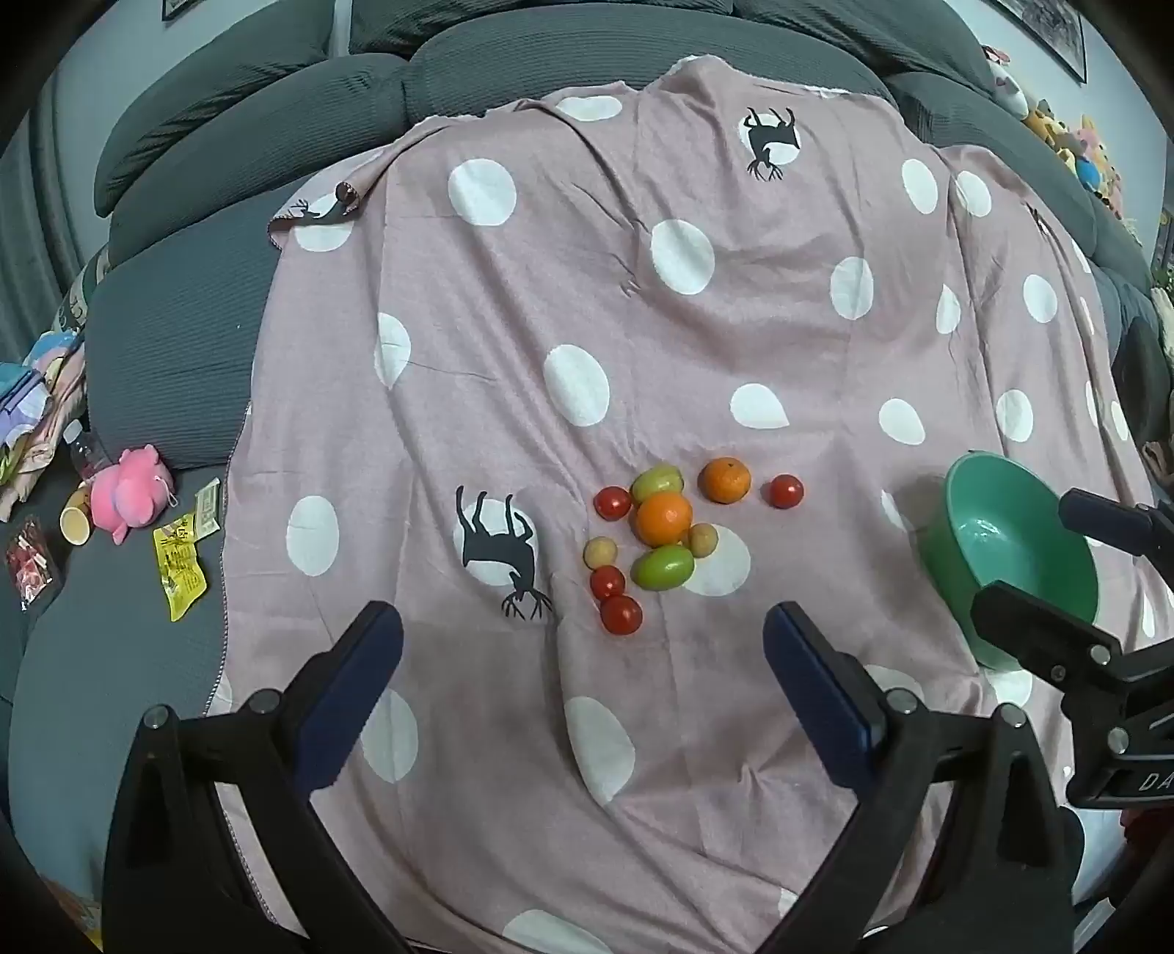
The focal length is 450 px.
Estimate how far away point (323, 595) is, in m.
0.326
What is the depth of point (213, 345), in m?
0.370
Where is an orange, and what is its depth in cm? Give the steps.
Pixel: (662, 521)
Edges: (634, 519), (691, 519)
Apparent span = 691 - 634 = 57 px
True span ≈ 4.5 cm
Depth = focal length × true span / apparent span = 450 × 4.5 / 57 = 35.5 cm
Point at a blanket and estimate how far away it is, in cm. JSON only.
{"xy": [532, 303], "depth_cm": 36.8}
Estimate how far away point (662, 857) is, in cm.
17.8
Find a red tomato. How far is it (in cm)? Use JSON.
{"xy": [621, 614], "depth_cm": 30.3}
